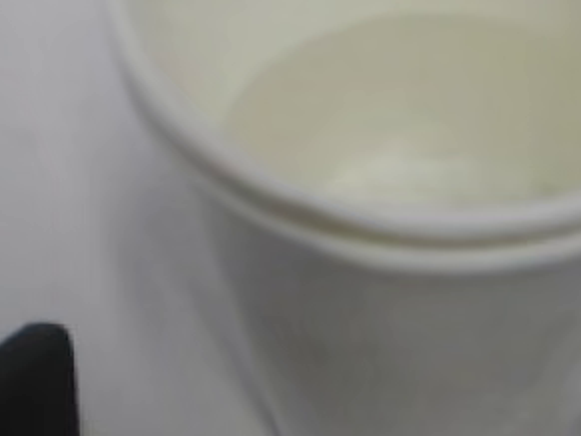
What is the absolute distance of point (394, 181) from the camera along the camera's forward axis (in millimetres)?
198

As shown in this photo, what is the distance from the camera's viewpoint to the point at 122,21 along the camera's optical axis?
0.231 m

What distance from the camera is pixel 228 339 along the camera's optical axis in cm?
17.9

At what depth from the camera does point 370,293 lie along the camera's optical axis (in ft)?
0.452

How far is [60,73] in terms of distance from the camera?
223mm

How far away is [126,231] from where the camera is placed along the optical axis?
0.195 meters

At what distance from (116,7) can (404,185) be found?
86mm

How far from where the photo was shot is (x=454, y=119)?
20.9cm

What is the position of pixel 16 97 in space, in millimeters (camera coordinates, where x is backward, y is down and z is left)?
(-219, -26, 59)

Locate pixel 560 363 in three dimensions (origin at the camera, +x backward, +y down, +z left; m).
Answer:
(-0.170, 0.025, -0.047)

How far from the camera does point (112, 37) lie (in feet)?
0.750

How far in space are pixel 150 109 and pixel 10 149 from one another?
2.9cm

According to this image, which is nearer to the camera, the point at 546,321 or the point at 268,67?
the point at 546,321
